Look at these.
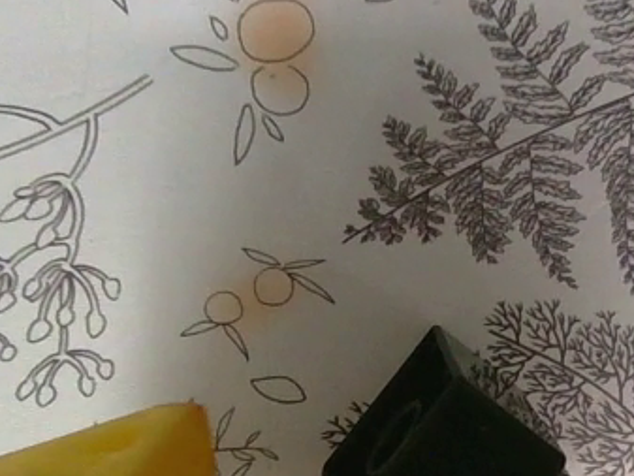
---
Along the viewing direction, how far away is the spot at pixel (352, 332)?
approx. 12.8 cm

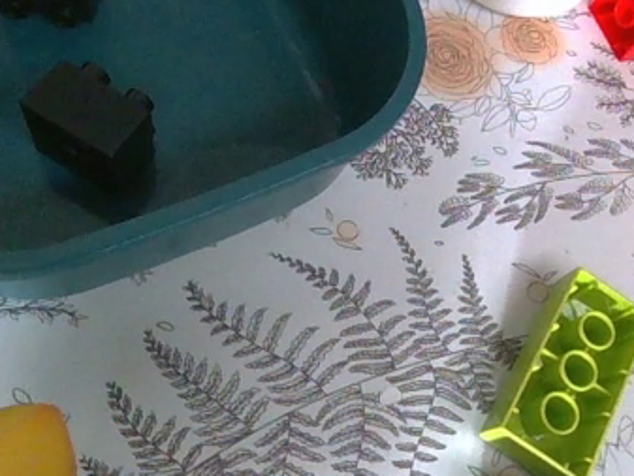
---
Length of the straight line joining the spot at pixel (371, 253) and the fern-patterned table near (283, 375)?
approx. 5.1 cm

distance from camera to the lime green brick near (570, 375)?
approx. 23.9 cm

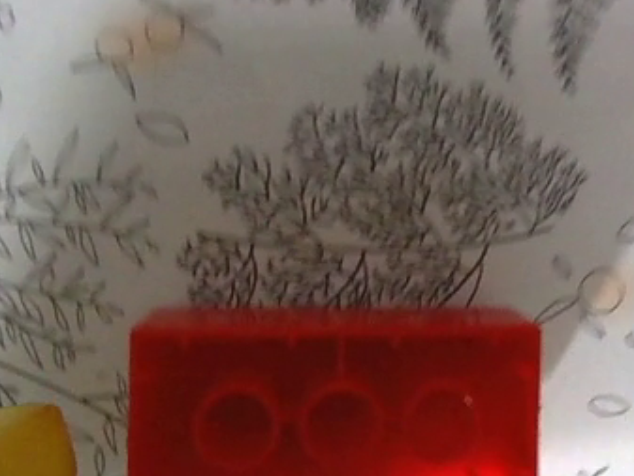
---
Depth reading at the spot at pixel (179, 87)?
approx. 13.4 cm

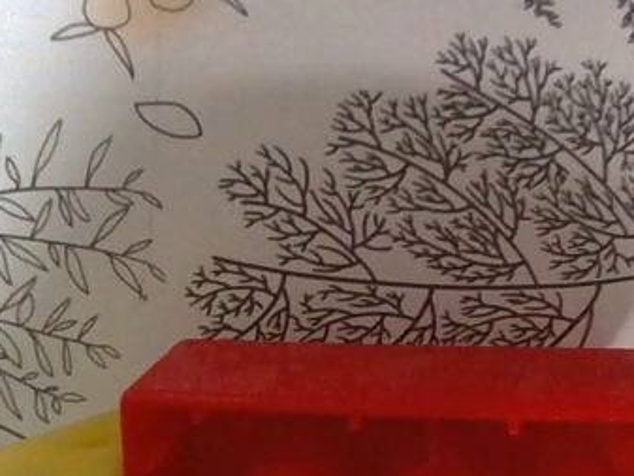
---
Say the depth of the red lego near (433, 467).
approx. 7.5 cm

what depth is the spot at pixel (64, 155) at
approx. 10.3 cm

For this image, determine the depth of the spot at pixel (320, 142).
approx. 9.9 cm

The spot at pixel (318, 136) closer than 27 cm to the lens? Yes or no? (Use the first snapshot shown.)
yes

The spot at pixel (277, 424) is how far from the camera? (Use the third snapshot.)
approx. 11.5 cm

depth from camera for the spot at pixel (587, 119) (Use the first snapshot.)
approx. 12.1 cm

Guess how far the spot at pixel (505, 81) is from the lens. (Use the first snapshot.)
approx. 12.2 cm

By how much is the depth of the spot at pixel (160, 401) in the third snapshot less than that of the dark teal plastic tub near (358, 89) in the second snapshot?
14.0 cm

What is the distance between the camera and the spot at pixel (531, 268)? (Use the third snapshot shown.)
approx. 13.8 cm

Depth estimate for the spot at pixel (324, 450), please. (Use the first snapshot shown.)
approx. 13.0 cm

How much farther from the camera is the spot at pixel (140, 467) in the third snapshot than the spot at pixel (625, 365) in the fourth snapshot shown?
2.7 cm

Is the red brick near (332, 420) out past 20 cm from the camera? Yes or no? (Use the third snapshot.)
no

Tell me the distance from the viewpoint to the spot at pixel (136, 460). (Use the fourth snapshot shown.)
approx. 7.9 cm

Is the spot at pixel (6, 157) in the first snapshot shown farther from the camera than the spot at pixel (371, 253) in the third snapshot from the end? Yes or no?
no

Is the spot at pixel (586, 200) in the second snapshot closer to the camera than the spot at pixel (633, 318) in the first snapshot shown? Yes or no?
no

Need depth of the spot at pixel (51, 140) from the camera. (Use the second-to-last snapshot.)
approx. 13.4 cm

